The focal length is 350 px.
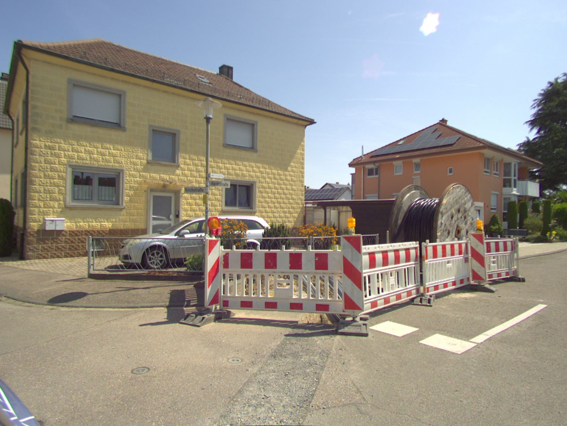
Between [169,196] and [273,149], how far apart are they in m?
5.88

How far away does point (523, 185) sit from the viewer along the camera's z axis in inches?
1242

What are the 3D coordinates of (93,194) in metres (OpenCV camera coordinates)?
(-6.92, -0.67, 12.76)

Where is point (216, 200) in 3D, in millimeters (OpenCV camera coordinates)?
(-2998, -548, 15797)

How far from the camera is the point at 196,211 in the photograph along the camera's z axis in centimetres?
1517

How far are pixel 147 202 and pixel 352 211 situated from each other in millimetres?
9303

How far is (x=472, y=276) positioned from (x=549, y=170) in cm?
3982

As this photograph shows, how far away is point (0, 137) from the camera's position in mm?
20947

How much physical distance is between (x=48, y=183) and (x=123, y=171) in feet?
8.05

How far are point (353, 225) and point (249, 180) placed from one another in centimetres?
723

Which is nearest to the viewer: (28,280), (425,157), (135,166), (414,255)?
(414,255)

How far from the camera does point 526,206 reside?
28.2m

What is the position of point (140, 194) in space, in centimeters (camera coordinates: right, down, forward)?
(-553, -68, 1364)

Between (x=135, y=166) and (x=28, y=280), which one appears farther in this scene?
(x=135, y=166)

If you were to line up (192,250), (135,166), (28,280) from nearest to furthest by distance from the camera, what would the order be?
(28,280) → (192,250) → (135,166)

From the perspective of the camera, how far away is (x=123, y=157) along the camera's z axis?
43.4 feet

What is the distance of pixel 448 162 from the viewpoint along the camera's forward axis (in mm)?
28928

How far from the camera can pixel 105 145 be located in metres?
12.8

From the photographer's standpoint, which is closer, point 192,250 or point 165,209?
point 192,250

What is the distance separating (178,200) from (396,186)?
76.1ft

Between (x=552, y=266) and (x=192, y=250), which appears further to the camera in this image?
(x=552, y=266)

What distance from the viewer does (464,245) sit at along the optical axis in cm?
797

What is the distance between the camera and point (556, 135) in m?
38.9
